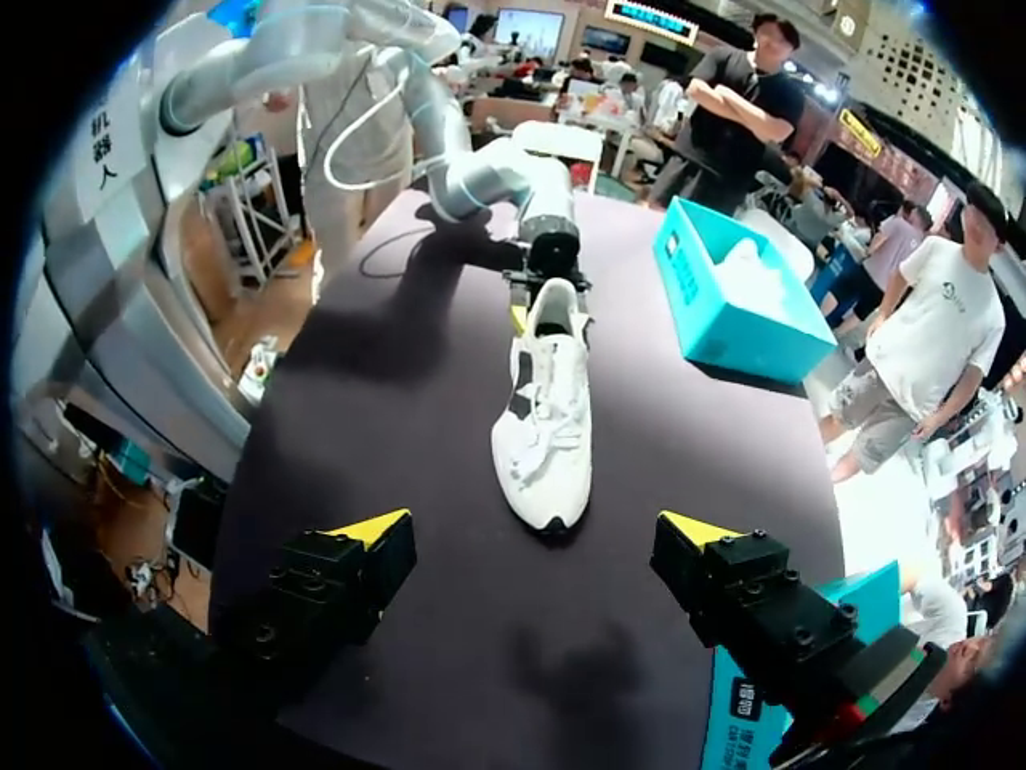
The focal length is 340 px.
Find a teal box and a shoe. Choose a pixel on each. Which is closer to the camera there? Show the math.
Teal box: pixel (725, 336), depth ≈ 47.1 cm
Shoe: pixel (542, 429), depth ≈ 33.6 cm
Depths: 33.6 < 47.1
Closer to the camera: shoe
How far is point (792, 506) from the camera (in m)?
0.407
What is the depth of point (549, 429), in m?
0.333
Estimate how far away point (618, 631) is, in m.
0.300
